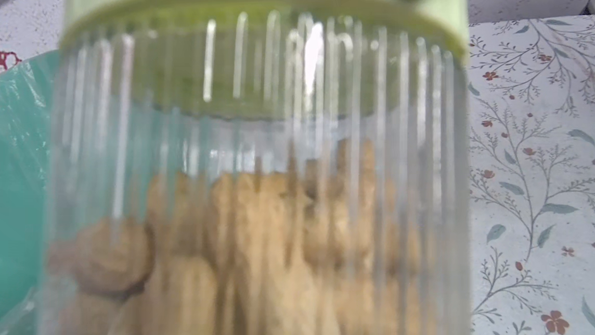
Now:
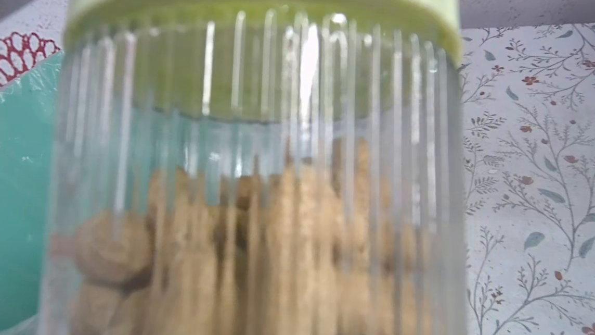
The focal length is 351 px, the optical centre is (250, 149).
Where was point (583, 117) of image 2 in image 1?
[539, 110]
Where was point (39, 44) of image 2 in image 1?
out of view
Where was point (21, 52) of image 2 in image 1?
out of view
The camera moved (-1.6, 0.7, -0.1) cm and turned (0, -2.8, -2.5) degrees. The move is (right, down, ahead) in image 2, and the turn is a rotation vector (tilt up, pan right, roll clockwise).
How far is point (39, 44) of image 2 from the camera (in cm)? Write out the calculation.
Match in image 1: out of view, so can't triangulate
Estimated depth ≈ 50.9 cm
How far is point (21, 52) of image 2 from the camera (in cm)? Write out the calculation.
Match in image 1: out of view, so can't triangulate
Estimated depth ≈ 48.8 cm
